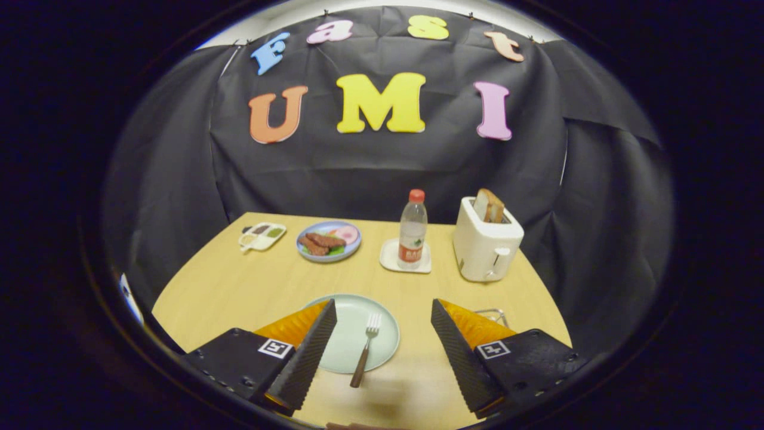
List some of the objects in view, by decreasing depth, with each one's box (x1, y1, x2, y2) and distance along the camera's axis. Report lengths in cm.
1. colourful foam letter: [248, 85, 308, 144]; 67.1 cm
2. blue plate: [295, 220, 362, 263]; 64.8 cm
3. colourful foam letter: [474, 81, 512, 140]; 60.0 cm
4. colourful foam letter: [337, 72, 426, 133]; 59.7 cm
5. white square plate: [380, 238, 432, 274]; 55.4 cm
6. brown meat: [306, 233, 346, 248]; 54.6 cm
7. bread slice: [473, 188, 504, 223]; 41.8 cm
8. plastic bottle: [398, 189, 427, 270]; 40.4 cm
9. white toaster: [453, 196, 524, 282]; 36.8 cm
10. fork: [350, 314, 381, 388]; 32.4 cm
11. light green plate: [306, 294, 400, 374]; 25.6 cm

